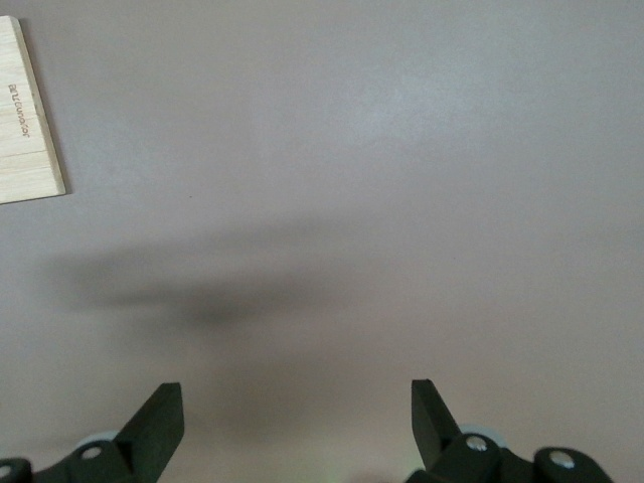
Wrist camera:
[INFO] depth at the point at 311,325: 60.2cm
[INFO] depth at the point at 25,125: 54.0cm
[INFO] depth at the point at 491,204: 54.6cm
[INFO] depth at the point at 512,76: 50.7cm
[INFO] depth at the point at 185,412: 64.8cm
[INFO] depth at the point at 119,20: 51.8cm
